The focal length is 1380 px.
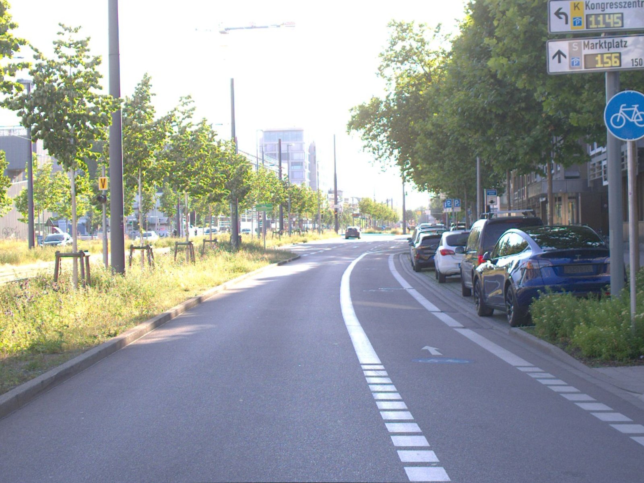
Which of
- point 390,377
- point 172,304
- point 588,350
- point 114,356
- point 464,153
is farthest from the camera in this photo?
point 464,153

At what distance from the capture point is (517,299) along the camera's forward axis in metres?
23.0

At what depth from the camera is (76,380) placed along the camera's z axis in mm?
13583

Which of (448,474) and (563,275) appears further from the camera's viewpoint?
(563,275)

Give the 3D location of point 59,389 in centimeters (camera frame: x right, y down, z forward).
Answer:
(-245, 137, 1286)

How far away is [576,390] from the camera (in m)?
13.4

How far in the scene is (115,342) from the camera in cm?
1686

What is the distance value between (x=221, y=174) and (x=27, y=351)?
110ft

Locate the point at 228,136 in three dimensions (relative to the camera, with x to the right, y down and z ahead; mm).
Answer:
(-4007, -4483, 59311)

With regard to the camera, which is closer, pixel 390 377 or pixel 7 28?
pixel 390 377

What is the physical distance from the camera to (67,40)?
2699 cm

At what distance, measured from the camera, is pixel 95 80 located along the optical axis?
27654mm

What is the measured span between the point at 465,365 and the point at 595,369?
1.48m

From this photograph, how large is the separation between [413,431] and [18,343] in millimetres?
7196

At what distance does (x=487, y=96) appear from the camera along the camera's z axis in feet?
127

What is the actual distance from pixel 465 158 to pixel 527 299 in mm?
36066

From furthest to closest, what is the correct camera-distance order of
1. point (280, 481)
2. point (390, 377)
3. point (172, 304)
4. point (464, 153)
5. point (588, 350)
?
point (464, 153)
point (172, 304)
point (588, 350)
point (390, 377)
point (280, 481)

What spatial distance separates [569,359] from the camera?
16937 millimetres

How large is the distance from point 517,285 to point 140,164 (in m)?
17.5

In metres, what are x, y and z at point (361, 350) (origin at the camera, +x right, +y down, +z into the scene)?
(0.51, 1.40, 17.84)

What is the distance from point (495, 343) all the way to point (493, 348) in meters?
0.68

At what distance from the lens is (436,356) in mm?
17084

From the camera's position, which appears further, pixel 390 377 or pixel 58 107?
pixel 58 107
